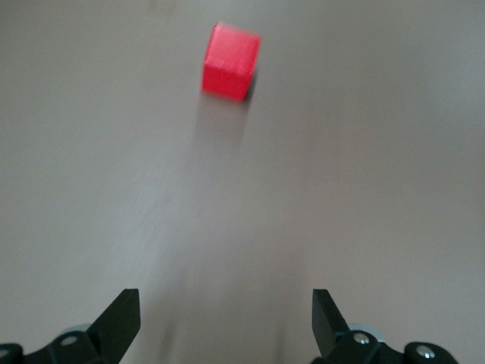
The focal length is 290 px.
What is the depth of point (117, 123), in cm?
29.2
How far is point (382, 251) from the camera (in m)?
0.31
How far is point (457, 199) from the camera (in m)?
0.35
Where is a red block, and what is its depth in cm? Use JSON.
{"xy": [231, 54], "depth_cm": 28.8}
